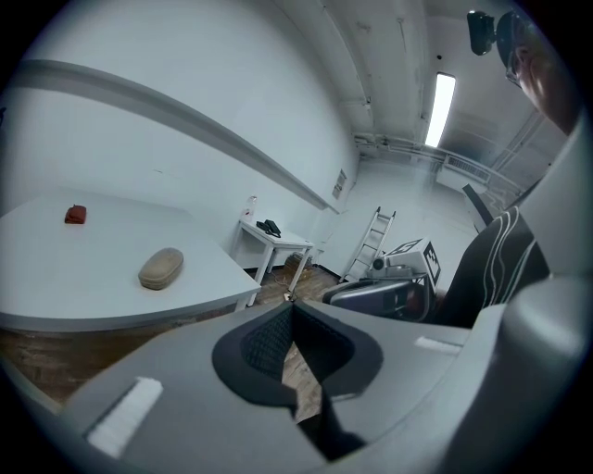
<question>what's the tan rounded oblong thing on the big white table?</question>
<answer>It looks like a closed hard case, probably for glasses.</answer>
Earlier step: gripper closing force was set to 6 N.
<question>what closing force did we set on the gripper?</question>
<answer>6 N.</answer>
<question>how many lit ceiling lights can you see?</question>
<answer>There is one lit ceiling light.</answer>
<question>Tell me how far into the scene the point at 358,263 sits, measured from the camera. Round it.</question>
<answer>2.7 meters.</answer>
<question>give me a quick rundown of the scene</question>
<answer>It's a white-walled room with a wooden floor, seen through a fisheye camera with dark gripper parts in the foreground. A large white table on the left holds a couple of small items, and a smaller white table stands further back. A person is partly visible at the right edge.</answer>
